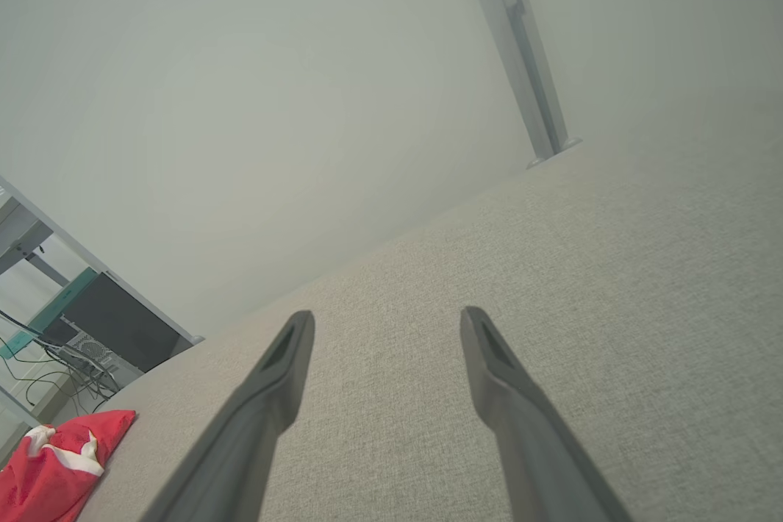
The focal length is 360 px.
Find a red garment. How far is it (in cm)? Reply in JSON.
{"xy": [38, 492], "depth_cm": 35.7}
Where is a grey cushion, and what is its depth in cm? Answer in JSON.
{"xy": [652, 259], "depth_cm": 23.6}
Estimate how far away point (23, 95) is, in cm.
61.2
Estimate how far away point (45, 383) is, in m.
1.53
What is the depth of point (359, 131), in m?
0.66
